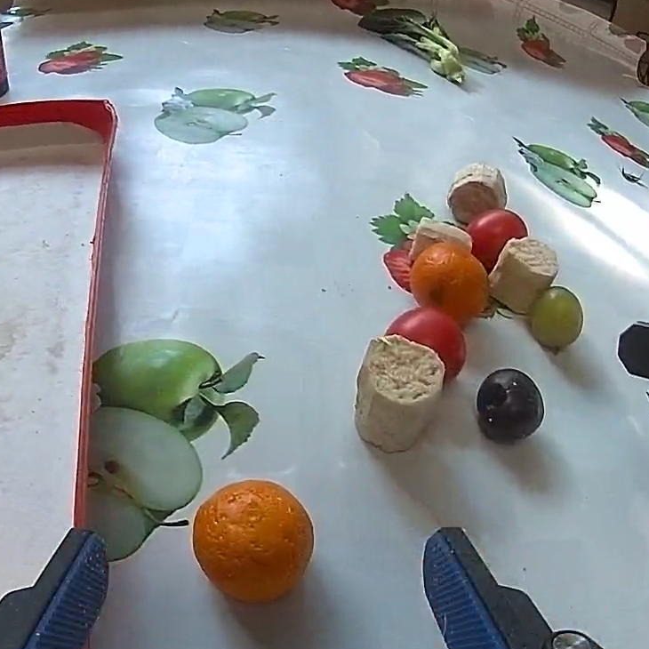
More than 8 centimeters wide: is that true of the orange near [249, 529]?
no

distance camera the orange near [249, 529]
14.4 centimeters

